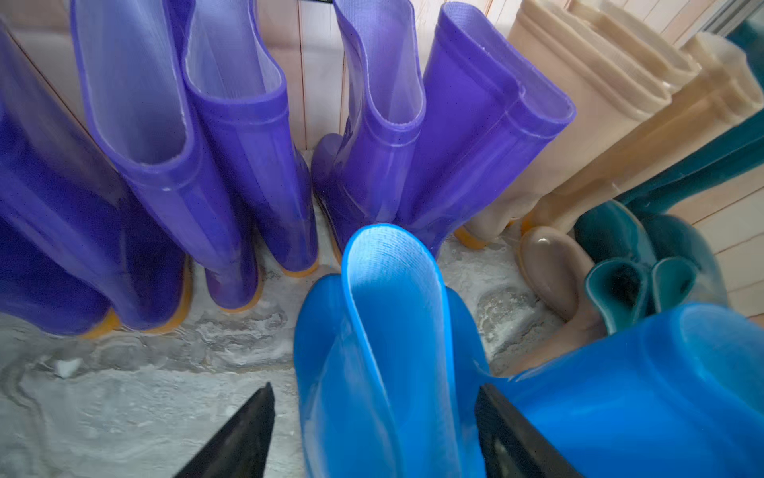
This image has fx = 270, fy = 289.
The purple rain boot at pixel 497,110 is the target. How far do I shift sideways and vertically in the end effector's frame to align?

8.9 cm right, 8.2 cm up

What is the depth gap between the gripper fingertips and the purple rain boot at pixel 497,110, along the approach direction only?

15.2 cm

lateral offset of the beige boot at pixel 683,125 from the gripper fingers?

31.3 cm right

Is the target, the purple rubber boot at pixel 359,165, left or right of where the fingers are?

left

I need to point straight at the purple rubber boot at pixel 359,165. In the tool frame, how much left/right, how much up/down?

1.1 cm left, 4.9 cm up

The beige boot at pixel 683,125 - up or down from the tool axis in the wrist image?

up

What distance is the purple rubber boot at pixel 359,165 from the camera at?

19.3 cm

